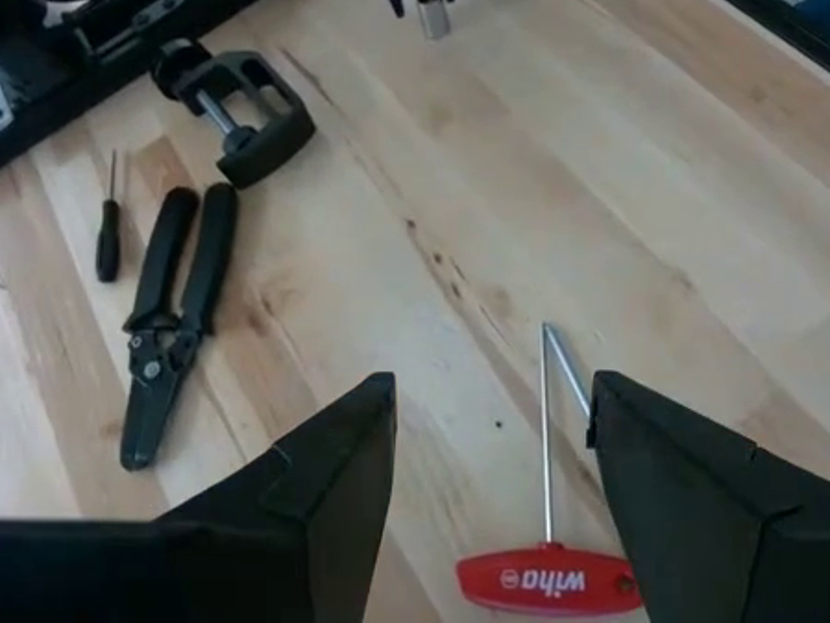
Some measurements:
From the thin silver shaft at (551,337), the jaws are off to the left as seen in the photo.
The thin silver shaft at (551,337) lies, in relation to the slim small screwdriver at (108,232), on the right side of it in the image.
Looking at the image, the slim small screwdriver at (108,232) is positioned relative to the thin silver shaft at (551,337) in this vertical direction: up.
